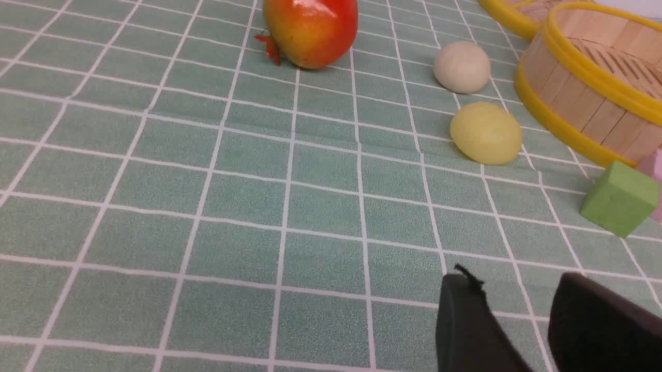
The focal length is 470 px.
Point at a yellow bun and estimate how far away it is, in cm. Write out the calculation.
Position in the image: (486, 130)
Edge pixels: (457, 111), (516, 155)
Apparent size = sqrt((516 - 457)**2 + (155 - 111)**2) = 74 px
True size ~ 5.7 cm
Depth = focal length * true size / apparent size = 470 * 5.7 / 74 = 36.2 cm
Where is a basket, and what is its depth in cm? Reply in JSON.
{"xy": [589, 68], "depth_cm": 38.7}
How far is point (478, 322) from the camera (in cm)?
9.3
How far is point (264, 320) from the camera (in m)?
0.232
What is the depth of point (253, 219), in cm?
27.6
